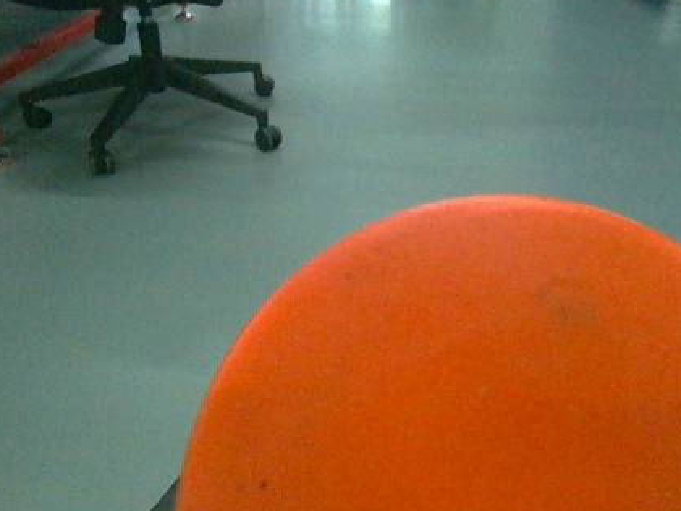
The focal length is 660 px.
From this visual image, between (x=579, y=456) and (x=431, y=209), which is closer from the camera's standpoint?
(x=579, y=456)

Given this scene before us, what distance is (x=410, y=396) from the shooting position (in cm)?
7.8

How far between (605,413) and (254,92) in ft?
6.249

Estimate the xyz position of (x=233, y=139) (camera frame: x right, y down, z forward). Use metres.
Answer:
(-0.263, -0.288, 1.631)

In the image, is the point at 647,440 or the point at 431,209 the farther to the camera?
the point at 431,209

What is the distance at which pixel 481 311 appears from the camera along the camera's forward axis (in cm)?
8.1

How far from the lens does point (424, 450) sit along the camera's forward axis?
7.5cm

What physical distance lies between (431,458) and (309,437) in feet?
0.047

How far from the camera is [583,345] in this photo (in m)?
0.079

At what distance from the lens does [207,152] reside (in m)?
1.566

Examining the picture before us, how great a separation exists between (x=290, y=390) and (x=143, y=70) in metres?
1.644

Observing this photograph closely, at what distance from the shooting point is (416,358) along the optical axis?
0.080m

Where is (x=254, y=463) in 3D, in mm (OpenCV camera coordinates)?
(-10, 24, 77)

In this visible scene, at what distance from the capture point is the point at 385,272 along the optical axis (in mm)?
86

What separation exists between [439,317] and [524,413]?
15 mm

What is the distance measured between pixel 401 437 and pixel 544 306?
2.4 cm

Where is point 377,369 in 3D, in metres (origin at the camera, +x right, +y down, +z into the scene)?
(0.005, 0.014, 0.080)

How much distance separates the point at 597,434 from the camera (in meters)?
0.075

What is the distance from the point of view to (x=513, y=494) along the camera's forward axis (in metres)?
0.074
